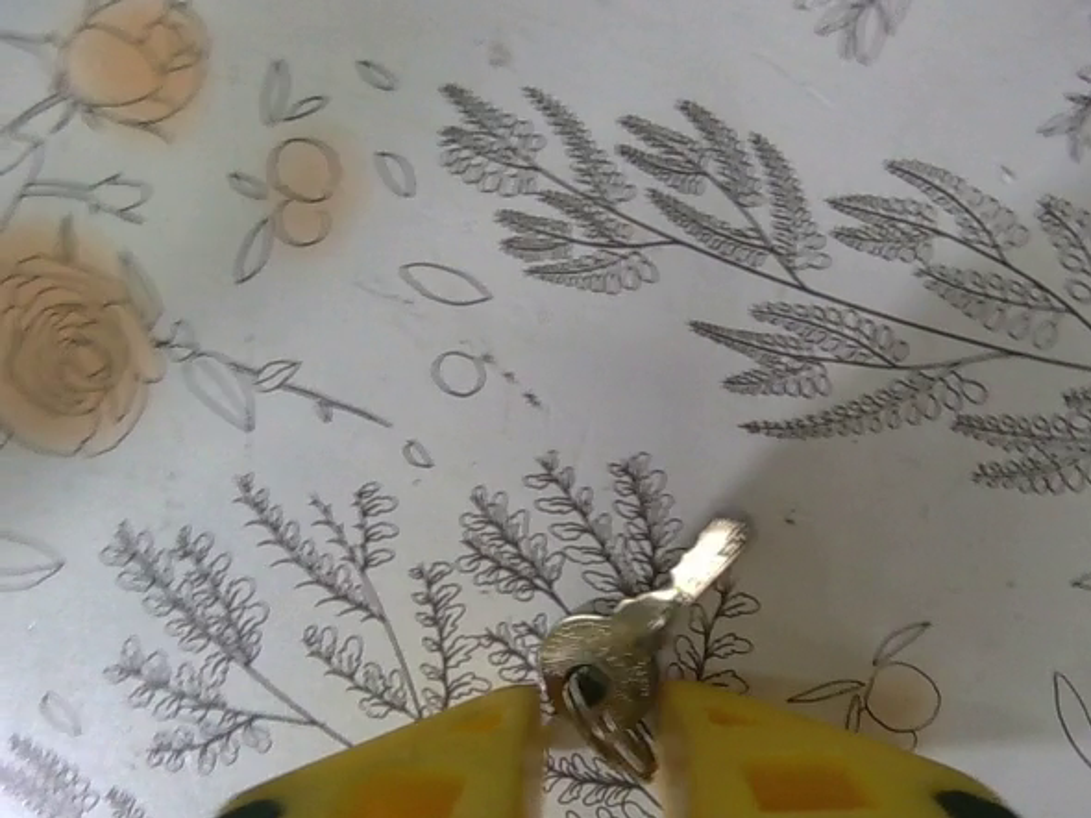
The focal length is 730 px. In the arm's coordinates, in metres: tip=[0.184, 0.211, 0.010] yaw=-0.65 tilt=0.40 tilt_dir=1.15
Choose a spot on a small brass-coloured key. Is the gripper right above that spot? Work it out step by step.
Small brass-coloured key: pixel (598, 661)
Spot straight below the gripper: (606, 719)
Error right in the picture ≈ -0.001 m
Error up in the picture ≈ 0.008 m
Picture right, in the arm's axes = (cos(yaw), sin(yaw)) = (cos(-0.65), sin(-0.65)) = (0.796, -0.605)
Picture up, in the arm's axes = (-sin(yaw), cos(yaw)) = (0.605, 0.796)
Move = error right × picture right + error up × picture up = -0.001 × (0.796, -0.605) + 0.008 × (0.605, 0.796) = (0.004, 0.007) m
New position = tip + move = (0.184, 0.211) + (0.004, 0.007) = (0.188, 0.218) m
Distance to move = √(0.004² + 0.007²) = 0.008 m
Lined up (within 0.02 m)? 0.008 < 0.02, so yes
